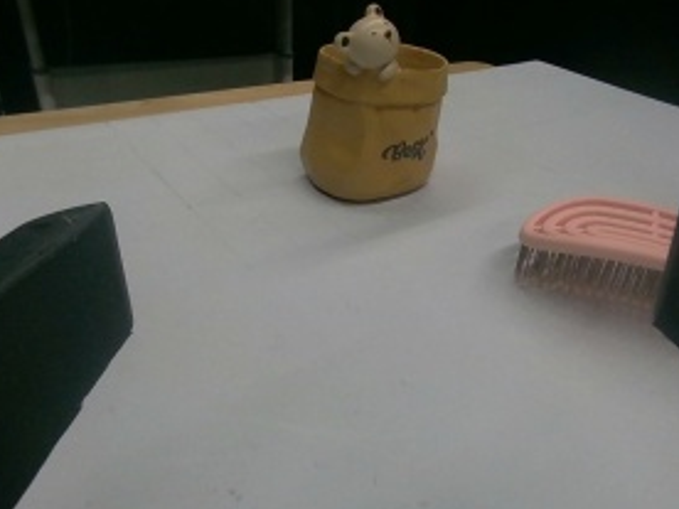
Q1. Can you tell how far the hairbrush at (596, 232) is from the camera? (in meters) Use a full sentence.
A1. In this image, the depth of the hairbrush at (596, 232) is roughly 0.242 m.

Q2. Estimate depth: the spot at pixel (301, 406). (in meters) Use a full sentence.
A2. Looking through the camera, the spot at pixel (301, 406) is about 0.187 m away.

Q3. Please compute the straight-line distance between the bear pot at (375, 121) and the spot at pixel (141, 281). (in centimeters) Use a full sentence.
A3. A string stretched from the bear pot at (375, 121) to the spot at pixel (141, 281) would measure 14.5 cm.

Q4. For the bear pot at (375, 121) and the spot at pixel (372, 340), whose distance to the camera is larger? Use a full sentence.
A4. Of the two, the bear pot at (375, 121) and the spot at pixel (372, 340), the farther is the bear pot at (375, 121).

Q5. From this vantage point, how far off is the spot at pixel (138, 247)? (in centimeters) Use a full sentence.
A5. The spot at pixel (138, 247) appears at a camera distance of 26.4 cm.

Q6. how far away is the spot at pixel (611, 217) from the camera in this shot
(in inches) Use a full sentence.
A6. The estimated depth of the spot at pixel (611, 217) from the camera is 9.8 in.

